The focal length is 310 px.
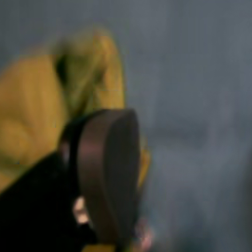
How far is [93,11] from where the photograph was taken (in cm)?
20.8

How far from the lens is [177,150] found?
0.514 ft

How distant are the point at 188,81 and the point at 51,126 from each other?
6.7cm

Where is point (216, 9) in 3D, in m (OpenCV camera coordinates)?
(0.045, -0.057, 0.153)

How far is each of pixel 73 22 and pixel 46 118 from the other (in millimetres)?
92

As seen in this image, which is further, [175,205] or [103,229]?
[175,205]

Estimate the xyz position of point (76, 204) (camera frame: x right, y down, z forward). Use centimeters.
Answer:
(-1.3, 2.2, 9.0)

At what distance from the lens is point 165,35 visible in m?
0.171

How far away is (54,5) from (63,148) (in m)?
0.170

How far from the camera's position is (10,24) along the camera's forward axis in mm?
265

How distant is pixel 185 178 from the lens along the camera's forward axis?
152 millimetres

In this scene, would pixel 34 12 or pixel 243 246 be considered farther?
pixel 34 12

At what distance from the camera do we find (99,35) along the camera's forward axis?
197 millimetres

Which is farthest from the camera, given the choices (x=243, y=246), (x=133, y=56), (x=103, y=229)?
(x=133, y=56)

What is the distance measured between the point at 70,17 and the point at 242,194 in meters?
0.158

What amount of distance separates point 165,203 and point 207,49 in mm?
80

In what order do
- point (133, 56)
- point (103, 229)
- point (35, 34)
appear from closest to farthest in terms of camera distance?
point (103, 229) → point (133, 56) → point (35, 34)

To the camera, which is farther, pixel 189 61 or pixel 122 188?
pixel 189 61

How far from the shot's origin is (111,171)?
8.9 cm

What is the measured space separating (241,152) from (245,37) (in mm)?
53

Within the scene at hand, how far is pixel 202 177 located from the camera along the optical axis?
14.5 centimetres

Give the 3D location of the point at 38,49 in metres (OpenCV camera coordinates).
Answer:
(-0.056, -0.051, 0.240)

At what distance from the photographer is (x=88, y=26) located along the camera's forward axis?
0.689ft
